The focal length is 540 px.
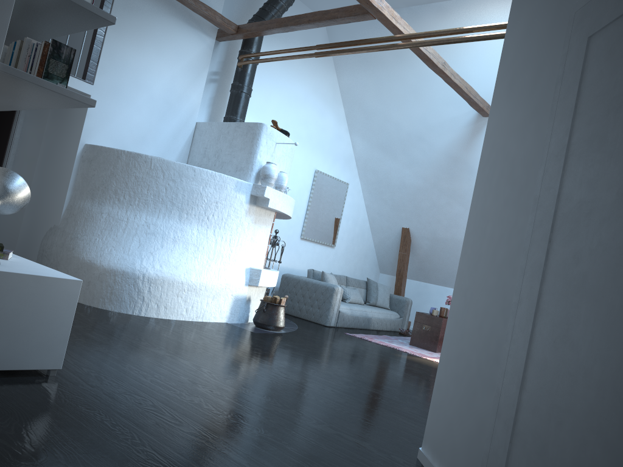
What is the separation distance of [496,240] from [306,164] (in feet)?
22.0

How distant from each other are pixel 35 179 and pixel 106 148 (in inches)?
48.6

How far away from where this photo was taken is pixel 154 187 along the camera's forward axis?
5.64 metres

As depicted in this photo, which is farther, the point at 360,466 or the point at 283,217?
the point at 283,217

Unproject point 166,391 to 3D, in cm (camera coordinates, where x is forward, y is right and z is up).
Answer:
(292, -79, -86)

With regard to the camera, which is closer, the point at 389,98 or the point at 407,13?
the point at 407,13

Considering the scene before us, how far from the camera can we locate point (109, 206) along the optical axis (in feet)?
18.4

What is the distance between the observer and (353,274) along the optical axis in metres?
10.4

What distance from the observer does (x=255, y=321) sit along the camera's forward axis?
6.20 metres

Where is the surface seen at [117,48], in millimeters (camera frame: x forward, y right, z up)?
(5998, -2154, 2053)

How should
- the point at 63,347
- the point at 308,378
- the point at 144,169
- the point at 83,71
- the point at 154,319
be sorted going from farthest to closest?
the point at 83,71, the point at 144,169, the point at 154,319, the point at 308,378, the point at 63,347

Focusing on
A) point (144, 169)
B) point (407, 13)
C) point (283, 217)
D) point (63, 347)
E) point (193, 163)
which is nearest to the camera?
point (63, 347)

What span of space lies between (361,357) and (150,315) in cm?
219

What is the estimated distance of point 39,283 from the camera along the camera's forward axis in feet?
8.69

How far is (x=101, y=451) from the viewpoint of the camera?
6.57ft

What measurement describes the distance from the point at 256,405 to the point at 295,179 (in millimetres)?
6032

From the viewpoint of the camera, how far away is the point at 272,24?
6.48 m

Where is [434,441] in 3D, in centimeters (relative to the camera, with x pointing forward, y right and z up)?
(258, 59, -100)

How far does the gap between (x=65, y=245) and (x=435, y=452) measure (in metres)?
4.38

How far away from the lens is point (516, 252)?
2.18 m

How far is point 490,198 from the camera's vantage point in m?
2.57

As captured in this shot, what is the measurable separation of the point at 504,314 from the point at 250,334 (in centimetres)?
374

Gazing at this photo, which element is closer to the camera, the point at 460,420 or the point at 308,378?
the point at 460,420
